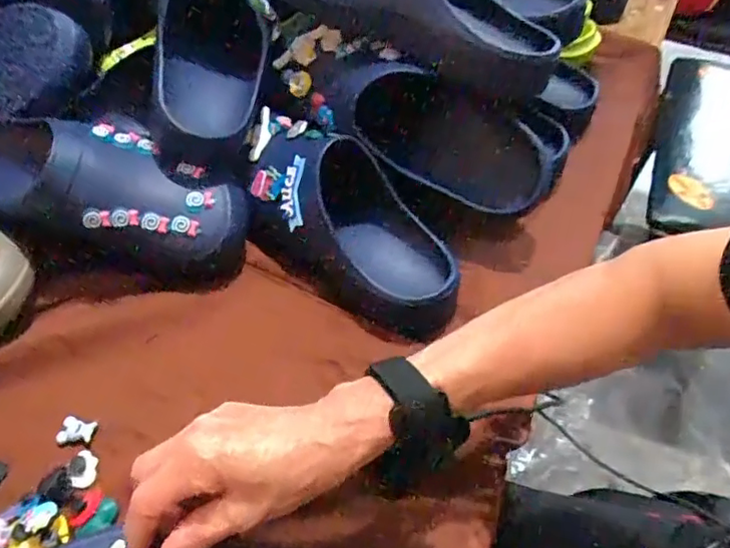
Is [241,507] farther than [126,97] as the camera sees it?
No

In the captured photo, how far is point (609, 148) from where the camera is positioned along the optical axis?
0.827 meters

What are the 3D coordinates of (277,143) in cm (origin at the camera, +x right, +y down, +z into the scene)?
(-8.6, -12.7, 56.1)

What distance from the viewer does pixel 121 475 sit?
1.344 ft

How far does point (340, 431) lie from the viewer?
1.073 ft

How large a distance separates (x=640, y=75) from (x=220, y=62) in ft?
1.851

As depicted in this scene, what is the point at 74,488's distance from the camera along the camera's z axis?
401 mm

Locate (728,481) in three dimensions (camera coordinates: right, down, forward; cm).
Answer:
(63.9, 36.5, 104.9)

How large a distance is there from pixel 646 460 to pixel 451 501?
84.0 centimetres

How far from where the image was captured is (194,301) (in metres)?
0.502

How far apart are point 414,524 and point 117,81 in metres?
0.518

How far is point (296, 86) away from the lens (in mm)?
556

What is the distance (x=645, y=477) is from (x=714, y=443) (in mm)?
134

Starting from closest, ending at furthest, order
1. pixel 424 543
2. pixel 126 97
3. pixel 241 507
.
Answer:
pixel 241 507, pixel 424 543, pixel 126 97

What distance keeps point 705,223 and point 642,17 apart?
12.96 inches

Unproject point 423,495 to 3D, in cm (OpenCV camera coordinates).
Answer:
(4.0, 15.1, 40.4)

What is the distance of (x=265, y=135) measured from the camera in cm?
56.0

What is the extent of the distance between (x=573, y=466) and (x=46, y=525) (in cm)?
83.7

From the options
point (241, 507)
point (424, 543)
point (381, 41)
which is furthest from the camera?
point (381, 41)

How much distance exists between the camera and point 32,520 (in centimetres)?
37.5

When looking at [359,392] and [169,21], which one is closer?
[359,392]

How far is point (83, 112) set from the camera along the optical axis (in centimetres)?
57.0
